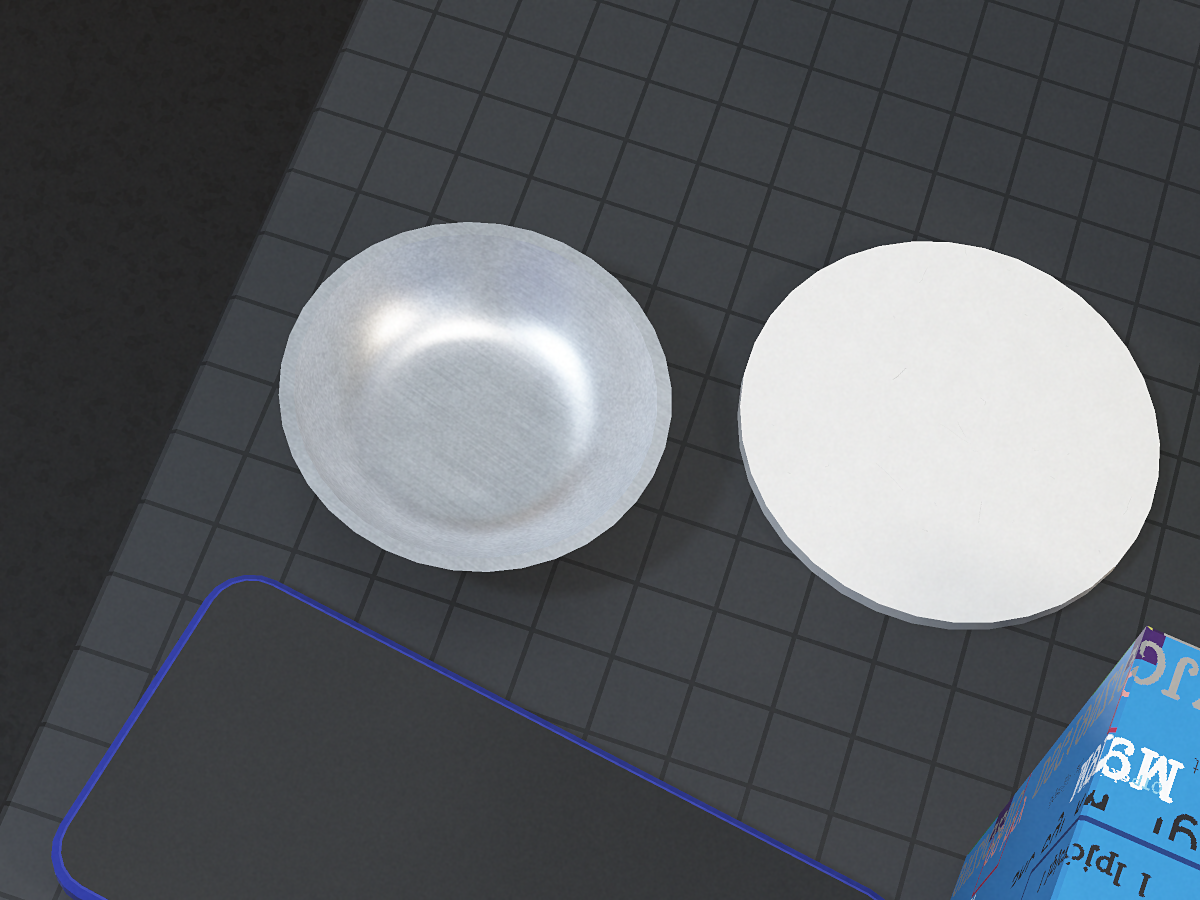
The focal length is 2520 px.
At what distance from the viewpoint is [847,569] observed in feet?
1.732

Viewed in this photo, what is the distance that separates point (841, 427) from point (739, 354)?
0.094 ft

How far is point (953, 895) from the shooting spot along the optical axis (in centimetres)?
50.0

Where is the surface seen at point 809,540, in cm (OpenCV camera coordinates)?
(4.4, 1.9, 53.0)

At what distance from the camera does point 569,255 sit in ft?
1.754

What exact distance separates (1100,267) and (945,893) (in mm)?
153

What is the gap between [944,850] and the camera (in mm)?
507

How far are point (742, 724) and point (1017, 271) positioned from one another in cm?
12.6

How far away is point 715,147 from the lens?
1.888 ft

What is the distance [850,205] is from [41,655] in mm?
660

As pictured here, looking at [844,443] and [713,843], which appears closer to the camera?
[713,843]

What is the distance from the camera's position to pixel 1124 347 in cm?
55.8

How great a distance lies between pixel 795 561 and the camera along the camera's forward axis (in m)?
0.532

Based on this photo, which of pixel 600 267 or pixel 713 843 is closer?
pixel 713 843

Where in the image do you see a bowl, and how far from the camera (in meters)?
(475, 396), 0.537 meters

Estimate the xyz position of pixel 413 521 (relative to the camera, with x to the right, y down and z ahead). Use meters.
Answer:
(-0.038, 0.015, 0.520)

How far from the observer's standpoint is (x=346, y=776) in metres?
0.493
